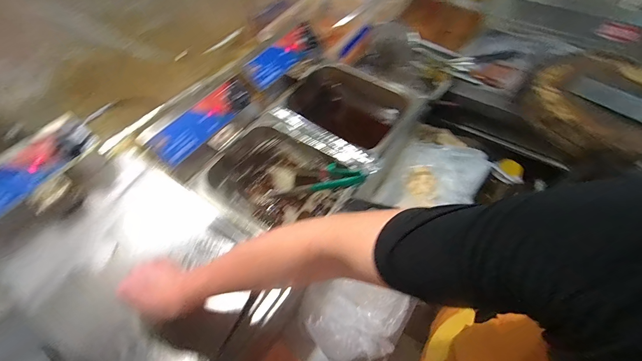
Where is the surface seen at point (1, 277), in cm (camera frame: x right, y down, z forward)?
(-67.0, 20.3, 64.4)

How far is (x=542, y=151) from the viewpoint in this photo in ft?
3.509

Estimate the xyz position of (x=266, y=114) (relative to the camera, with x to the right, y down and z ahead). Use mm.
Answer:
(-145, -177, 815)

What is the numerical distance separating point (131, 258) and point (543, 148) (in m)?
1.250

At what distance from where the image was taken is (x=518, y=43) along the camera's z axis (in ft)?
4.100

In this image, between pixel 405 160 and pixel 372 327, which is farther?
pixel 405 160

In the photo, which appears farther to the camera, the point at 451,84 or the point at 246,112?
the point at 451,84

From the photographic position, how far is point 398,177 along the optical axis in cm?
85.6

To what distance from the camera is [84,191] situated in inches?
26.87

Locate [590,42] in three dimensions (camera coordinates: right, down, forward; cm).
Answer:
(96.4, -49.4, 109.7)

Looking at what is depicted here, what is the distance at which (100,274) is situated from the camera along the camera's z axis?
54.8 centimetres

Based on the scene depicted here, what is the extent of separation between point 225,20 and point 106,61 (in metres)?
0.365

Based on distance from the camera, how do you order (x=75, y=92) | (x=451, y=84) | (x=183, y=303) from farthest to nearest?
1. (x=451, y=84)
2. (x=75, y=92)
3. (x=183, y=303)

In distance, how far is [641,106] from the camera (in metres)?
0.825

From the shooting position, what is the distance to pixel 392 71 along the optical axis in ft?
3.752

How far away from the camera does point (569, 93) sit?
0.886 meters

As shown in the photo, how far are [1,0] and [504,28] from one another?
5.045 feet

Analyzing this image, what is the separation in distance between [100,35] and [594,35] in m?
1.519

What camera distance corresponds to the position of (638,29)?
0.957 m

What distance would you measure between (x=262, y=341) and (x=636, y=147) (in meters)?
1.003

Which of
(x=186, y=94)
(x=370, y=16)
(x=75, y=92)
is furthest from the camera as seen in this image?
(x=370, y=16)

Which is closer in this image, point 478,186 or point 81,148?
point 81,148

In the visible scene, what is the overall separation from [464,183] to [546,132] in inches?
14.69
